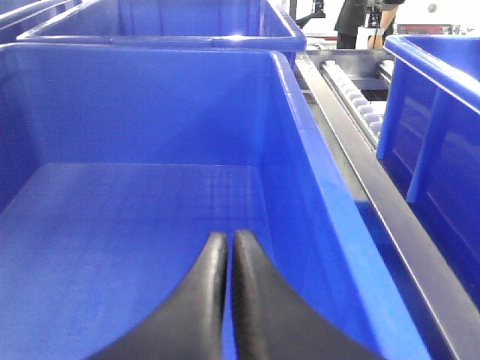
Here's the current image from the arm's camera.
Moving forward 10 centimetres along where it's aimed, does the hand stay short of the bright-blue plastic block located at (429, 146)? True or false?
True.
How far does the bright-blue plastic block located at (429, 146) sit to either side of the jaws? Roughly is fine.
22 centimetres to the right.
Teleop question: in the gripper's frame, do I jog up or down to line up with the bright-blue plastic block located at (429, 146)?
Down.
